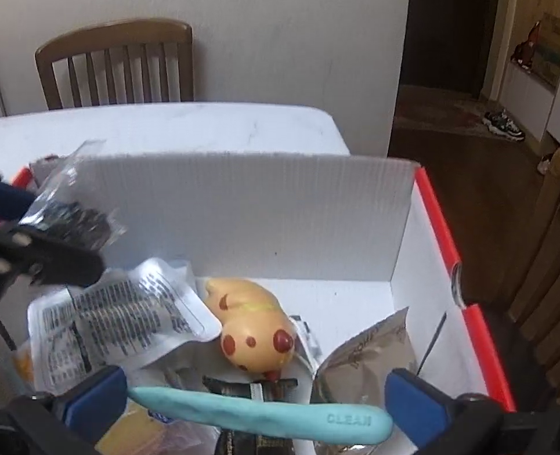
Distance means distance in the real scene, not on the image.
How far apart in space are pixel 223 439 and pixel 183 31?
110.1 centimetres

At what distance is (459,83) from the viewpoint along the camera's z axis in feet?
9.193

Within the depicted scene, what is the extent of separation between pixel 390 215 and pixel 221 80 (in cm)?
106.1

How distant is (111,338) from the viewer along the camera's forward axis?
0.222 m

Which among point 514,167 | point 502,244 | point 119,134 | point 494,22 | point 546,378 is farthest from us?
point 494,22

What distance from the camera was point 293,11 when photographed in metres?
1.112

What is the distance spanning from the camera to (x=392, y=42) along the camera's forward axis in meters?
1.170

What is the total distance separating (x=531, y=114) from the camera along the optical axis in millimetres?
2286

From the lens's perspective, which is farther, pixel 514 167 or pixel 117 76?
pixel 514 167

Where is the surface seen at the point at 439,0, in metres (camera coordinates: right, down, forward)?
(1.056, -1.516, 2.433)

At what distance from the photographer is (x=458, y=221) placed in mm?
1700

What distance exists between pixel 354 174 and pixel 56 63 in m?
1.134

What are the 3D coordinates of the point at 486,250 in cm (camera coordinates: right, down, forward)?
(81.6, 7.5, 157.0)

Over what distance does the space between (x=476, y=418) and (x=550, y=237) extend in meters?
1.950

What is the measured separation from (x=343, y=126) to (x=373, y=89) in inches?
6.18

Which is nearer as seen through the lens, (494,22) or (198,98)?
(198,98)

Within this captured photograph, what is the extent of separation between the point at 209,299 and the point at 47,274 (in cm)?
13.2

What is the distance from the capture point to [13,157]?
50.9 cm

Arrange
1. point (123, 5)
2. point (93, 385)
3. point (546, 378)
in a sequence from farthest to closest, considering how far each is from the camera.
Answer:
1. point (123, 5)
2. point (546, 378)
3. point (93, 385)

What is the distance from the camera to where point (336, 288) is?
0.331 meters

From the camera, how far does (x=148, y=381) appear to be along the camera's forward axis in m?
0.214

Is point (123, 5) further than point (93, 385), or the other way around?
point (123, 5)

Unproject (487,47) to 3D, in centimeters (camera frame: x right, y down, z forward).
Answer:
(145.8, -129.1, 261.2)
